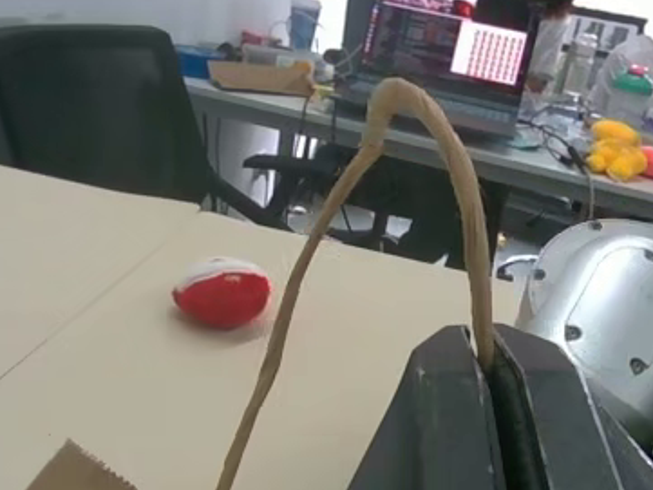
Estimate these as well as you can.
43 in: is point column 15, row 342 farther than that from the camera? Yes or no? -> No.
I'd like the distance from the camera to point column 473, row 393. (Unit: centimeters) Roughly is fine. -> Its depth is about 7 cm.
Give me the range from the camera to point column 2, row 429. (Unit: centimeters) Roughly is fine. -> Maybe 39 cm.
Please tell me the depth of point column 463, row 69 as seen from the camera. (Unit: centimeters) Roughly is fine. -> 143 cm or so.
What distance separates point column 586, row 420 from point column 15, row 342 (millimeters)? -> That's roughly 469 mm.
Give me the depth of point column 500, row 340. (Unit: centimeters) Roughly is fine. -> Depth: 8 cm.
